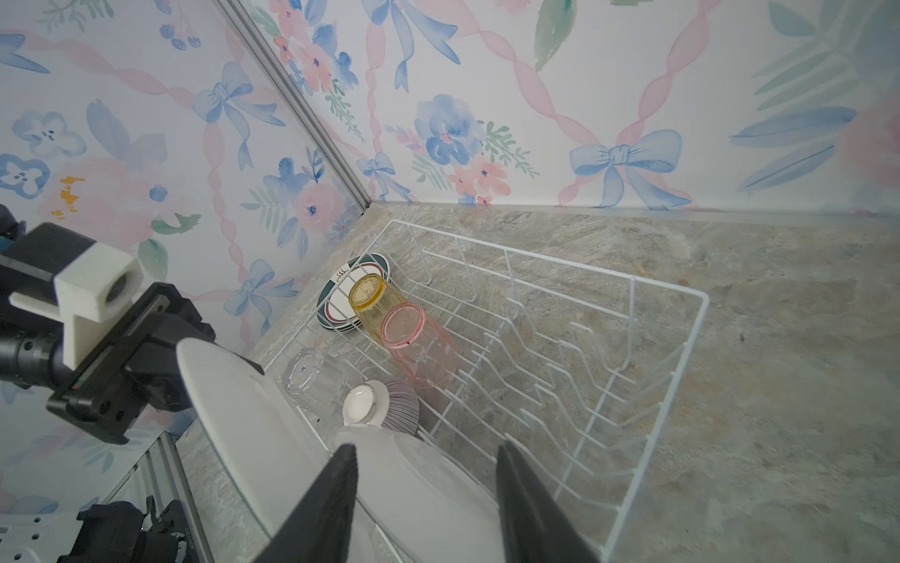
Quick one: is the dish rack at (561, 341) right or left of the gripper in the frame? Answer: right
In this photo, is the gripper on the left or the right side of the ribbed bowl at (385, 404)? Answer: right
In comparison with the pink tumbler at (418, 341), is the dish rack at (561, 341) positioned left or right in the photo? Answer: right
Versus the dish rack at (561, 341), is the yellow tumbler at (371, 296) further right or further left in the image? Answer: left
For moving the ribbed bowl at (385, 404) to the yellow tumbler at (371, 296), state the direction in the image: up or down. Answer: up
